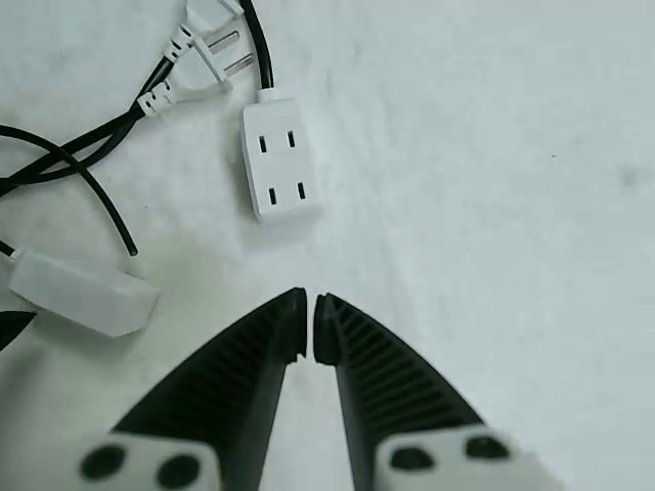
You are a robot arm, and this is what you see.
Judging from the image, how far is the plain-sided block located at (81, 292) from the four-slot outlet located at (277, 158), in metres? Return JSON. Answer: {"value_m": 0.096}
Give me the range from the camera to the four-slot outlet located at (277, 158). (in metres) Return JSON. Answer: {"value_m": 0.189}
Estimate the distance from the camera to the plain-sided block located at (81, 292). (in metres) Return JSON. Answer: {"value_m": 0.187}
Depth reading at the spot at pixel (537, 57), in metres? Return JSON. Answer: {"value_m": 0.214}
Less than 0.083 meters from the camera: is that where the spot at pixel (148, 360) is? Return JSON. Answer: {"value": false}
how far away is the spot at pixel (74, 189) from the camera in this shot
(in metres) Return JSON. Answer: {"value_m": 0.207}
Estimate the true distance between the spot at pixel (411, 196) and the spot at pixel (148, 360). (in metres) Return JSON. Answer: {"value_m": 0.139}
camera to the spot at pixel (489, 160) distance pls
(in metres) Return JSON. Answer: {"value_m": 0.212}
